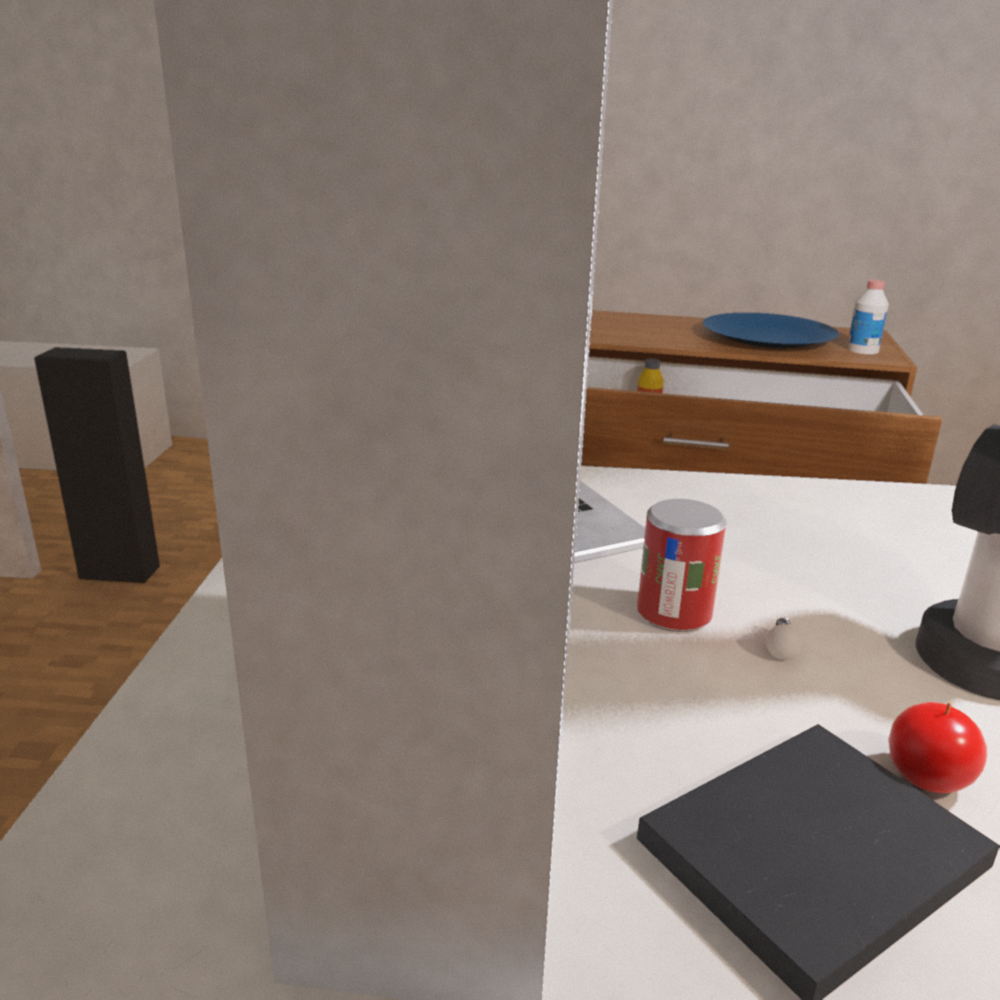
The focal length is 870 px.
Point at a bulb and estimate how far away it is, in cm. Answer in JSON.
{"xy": [784, 640], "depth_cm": 77.7}
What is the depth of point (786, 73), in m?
2.429
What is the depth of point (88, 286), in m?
3.132
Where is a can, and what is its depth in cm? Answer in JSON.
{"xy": [680, 564], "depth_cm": 79.8}
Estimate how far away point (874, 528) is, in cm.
104.9
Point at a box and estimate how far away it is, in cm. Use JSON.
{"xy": [816, 857], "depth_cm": 55.9}
